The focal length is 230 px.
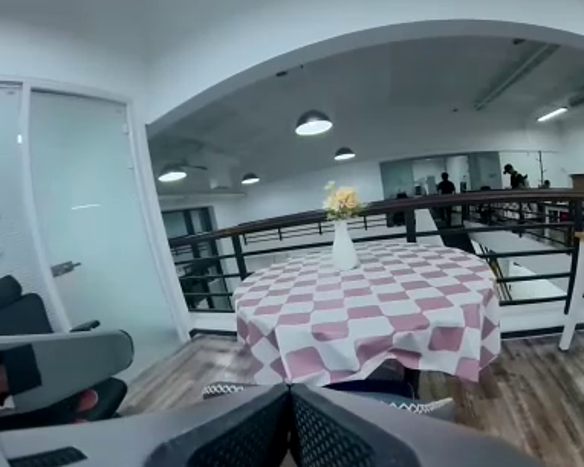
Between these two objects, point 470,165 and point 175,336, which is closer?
point 175,336

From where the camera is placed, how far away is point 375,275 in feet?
2.532

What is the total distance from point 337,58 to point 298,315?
3938 mm

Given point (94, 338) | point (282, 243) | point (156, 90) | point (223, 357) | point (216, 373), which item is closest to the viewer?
point (94, 338)

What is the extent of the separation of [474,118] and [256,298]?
629.4cm

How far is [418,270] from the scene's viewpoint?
28.80 inches

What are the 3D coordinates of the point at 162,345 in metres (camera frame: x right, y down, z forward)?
(-1.188, 0.991, 1.765)

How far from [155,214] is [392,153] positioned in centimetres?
510.3

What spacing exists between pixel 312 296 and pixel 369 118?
5.504 metres

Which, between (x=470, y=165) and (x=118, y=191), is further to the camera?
(x=470, y=165)

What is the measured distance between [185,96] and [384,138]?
461.2 cm

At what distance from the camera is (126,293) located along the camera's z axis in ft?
5.141

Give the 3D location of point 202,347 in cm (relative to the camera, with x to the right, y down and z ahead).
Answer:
(-82.0, 101.4, 183.6)

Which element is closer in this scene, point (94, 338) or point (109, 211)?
point (94, 338)

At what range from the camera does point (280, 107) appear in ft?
14.168

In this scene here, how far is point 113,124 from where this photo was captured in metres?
1.641

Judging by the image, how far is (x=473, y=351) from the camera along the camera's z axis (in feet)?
1.304

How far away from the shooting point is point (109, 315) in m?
1.387

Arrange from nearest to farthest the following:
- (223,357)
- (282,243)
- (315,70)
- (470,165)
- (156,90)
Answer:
(223,357)
(156,90)
(315,70)
(470,165)
(282,243)

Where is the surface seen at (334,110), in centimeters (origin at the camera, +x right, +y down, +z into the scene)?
(87.7, -262.8, 465.5)

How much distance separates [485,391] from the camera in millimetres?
801

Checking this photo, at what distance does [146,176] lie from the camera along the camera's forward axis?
1868 millimetres

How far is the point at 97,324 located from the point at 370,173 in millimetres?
5936
